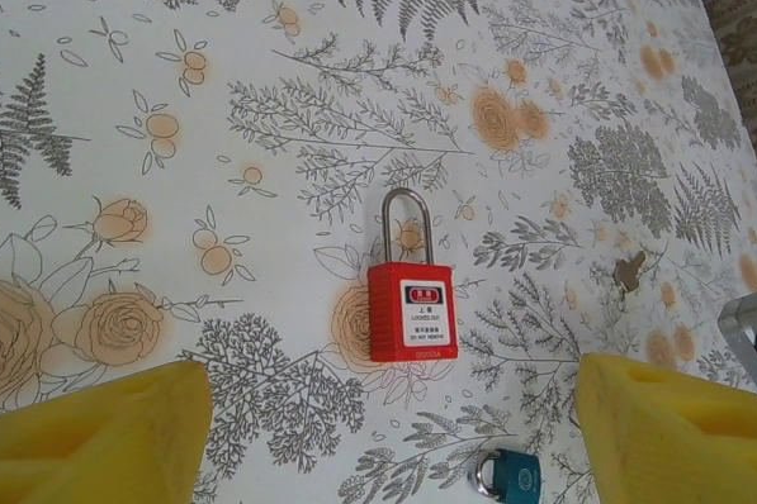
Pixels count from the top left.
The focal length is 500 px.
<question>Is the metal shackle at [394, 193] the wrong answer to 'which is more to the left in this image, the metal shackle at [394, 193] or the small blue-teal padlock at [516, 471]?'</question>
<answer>No.</answer>
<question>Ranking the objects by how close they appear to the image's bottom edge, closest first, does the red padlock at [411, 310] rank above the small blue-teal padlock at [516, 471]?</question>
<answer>No.</answer>
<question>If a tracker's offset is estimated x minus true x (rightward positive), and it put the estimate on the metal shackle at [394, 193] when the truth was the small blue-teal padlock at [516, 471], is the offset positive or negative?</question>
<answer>Negative.</answer>
